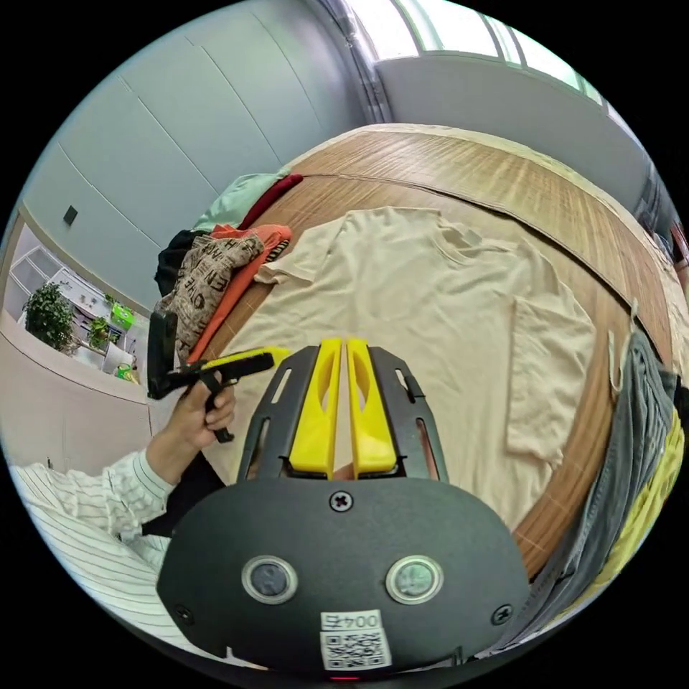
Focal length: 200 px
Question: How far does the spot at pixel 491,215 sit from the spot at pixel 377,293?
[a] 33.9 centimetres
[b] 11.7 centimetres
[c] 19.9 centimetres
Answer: [a] 33.9 centimetres

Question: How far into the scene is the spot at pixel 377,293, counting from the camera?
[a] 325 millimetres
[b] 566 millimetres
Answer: [a] 325 millimetres

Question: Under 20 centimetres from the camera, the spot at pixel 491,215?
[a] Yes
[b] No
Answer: [b] No

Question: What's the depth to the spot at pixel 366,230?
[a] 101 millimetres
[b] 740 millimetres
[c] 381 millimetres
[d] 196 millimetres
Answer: [c] 381 millimetres

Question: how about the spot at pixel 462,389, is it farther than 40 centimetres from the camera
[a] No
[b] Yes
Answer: [a] No

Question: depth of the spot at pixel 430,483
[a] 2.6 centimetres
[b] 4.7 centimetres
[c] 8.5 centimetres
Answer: [b] 4.7 centimetres

